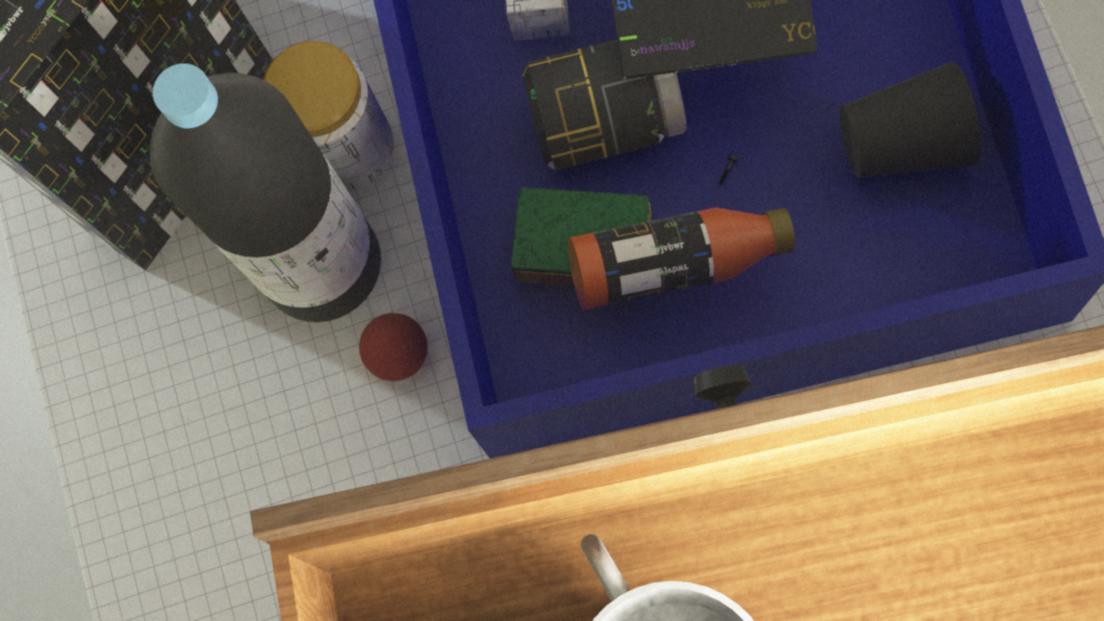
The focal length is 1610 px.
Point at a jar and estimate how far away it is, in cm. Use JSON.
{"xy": [335, 109], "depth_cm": 104.8}
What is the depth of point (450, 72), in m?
1.171
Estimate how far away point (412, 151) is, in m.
1.031
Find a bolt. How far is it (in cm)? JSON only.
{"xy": [731, 161], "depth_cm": 112.7}
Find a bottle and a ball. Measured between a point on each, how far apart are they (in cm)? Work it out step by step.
Bottle: at (262, 191), depth ≈ 90.5 cm
Ball: at (393, 347), depth ≈ 107.6 cm
Offset across the image ≈ 10.7 cm
Depth offset = 107.6 - 90.5 = 17.1 cm
Total distance = sqrt(offset across the image^2 + depth offset^2) = sqrt(10.7^2 + 17.1^2) = 20.2 cm
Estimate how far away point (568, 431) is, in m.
1.049
